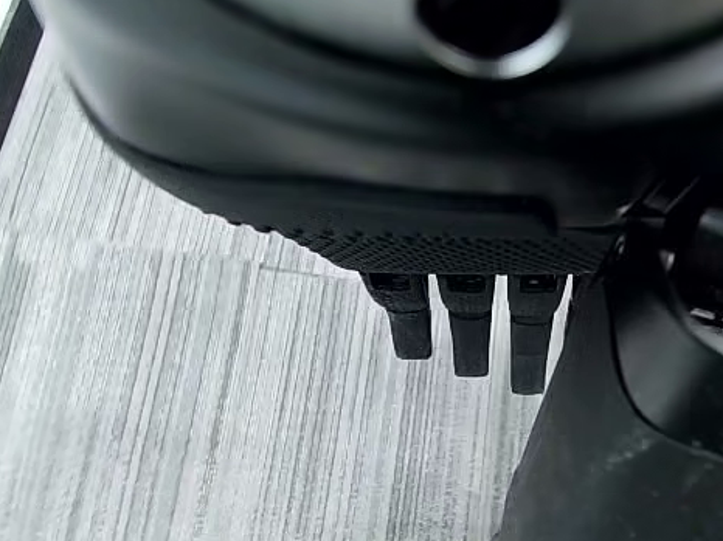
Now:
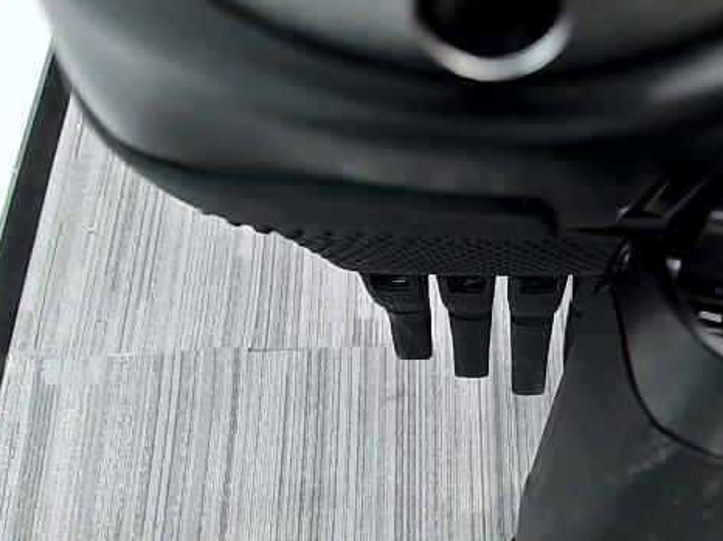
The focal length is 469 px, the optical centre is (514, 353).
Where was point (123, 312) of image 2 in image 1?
[119, 198]
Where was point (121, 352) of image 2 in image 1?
[114, 241]
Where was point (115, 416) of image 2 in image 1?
[100, 309]
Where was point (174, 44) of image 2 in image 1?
on the gripper
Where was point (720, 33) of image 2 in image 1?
on the gripper
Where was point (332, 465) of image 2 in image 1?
[338, 400]
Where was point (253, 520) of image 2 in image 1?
[248, 441]
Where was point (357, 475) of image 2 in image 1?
[362, 413]
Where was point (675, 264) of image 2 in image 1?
on the gripper
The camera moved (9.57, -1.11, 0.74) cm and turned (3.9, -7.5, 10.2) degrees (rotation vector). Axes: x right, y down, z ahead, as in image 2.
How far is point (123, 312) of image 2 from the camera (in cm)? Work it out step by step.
Match in image 1: (119, 198)
Lens distortion: small
Corrected for the turn = (119, 198) rotated by (-3.9, 7.5, -10.2) degrees = (203, 304)
Shift in x = 203 - 123 = 80 px
Pixels from centre = 203 - 514 = -311 px
Depth = (focal length * move right - pixels from centre * move ahead) / shift = (469 * 9.57 - (-311) * 0.74) / 80 = (4488.33 - (-230.14)) / 80 = 4718.47 / 80 = 59.0 cm
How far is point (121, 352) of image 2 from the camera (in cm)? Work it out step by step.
Match in image 1: (114, 241)
Lens distortion: small
Corrected for the turn = (114, 241) rotated by (-3.9, 7.5, -10.2) degrees = (203, 343)
Shift in x = 203 - 121 = 82 px
Pixels from centre = 203 - 514 = -311 px
Depth = (focal length * move right - pixels from centre * move ahead) / shift = (469 * 9.57 - (-311) * 0.74) / 82 = (4488.33 - (-230.14)) / 82 = 4718.47 / 82 = 57.5 cm
